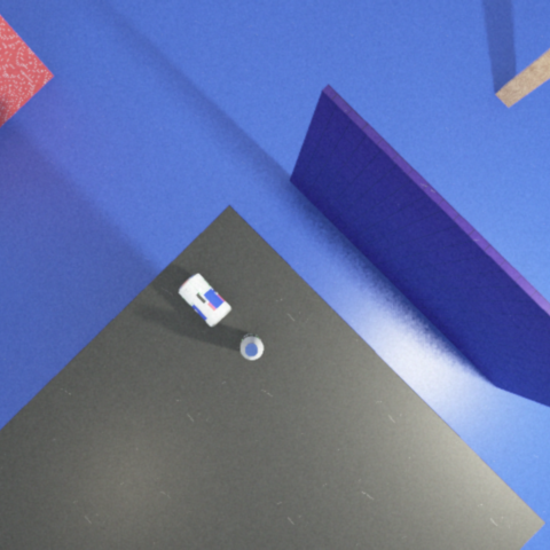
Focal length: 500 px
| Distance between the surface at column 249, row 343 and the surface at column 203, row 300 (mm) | 155 |
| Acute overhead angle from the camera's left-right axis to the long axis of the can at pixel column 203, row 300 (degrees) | 46 |
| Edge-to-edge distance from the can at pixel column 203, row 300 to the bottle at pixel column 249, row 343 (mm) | 71 |
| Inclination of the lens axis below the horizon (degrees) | 86 |
